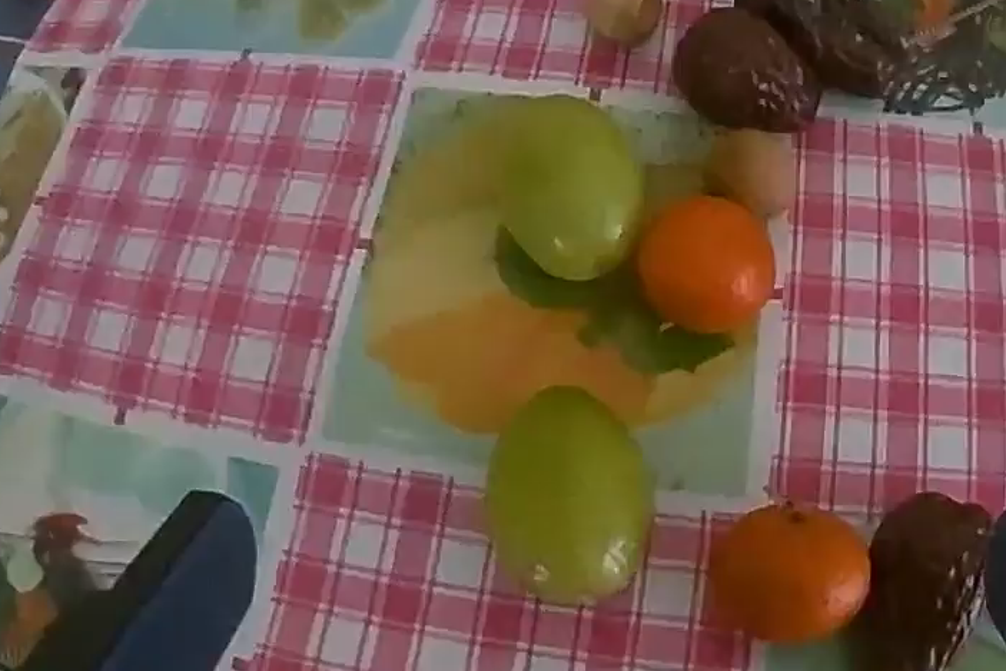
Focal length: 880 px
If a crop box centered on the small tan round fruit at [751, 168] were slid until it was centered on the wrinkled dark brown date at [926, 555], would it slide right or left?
Right

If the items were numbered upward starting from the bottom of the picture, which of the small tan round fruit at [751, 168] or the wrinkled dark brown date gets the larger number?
The small tan round fruit

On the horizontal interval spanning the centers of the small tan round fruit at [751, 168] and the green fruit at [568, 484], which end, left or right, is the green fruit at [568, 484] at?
Left

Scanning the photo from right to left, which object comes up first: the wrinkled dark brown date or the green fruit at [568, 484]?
The wrinkled dark brown date

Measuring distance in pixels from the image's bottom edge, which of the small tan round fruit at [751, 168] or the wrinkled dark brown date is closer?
The wrinkled dark brown date

